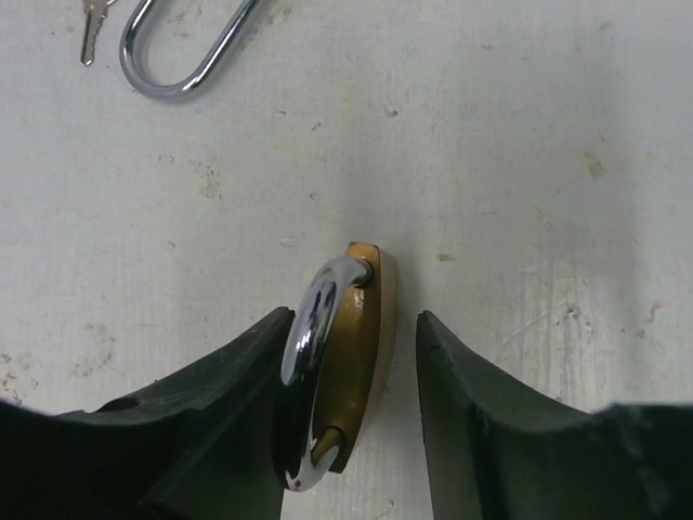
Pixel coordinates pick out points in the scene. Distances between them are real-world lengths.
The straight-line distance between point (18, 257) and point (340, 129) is 15 centimetres.
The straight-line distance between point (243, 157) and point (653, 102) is 16 centimetres.
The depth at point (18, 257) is 22 centimetres.
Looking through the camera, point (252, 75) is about 20 centimetres away.
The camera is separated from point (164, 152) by 21 centimetres.
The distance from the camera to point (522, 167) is 18 centimetres.
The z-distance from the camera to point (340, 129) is 19 centimetres.
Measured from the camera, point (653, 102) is 17 centimetres away.
